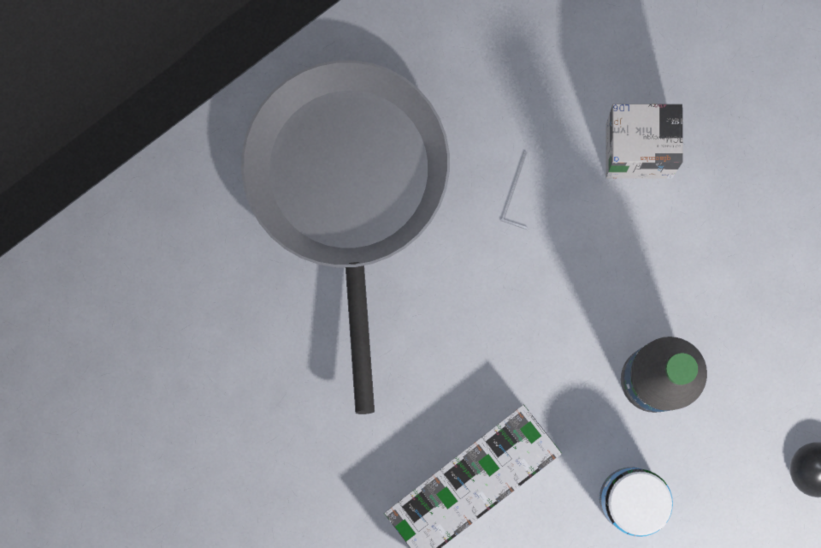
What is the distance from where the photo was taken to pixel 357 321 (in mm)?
1879

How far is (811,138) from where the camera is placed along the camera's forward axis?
1929 mm

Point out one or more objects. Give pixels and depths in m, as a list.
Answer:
- bottle (664, 375): 1.650 m
- box (644, 141): 1.819 m

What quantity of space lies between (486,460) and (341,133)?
420 millimetres

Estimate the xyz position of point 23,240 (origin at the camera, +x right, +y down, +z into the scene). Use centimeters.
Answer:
(-45.6, -4.0, 196.7)

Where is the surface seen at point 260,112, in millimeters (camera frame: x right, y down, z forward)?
(-173, -186, 1922)

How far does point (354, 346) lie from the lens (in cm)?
187.3

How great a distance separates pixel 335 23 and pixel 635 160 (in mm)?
406

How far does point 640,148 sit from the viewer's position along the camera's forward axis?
71.60 inches

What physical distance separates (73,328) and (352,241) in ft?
1.125

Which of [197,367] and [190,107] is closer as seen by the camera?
[197,367]

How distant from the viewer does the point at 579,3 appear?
1958mm

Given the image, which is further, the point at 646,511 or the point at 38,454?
the point at 38,454

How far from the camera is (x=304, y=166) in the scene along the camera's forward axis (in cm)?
195.3

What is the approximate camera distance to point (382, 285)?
1.939m

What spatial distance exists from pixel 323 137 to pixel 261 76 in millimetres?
105

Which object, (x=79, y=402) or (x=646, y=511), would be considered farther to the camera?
(x=79, y=402)

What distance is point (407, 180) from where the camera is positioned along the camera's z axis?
194.5 cm
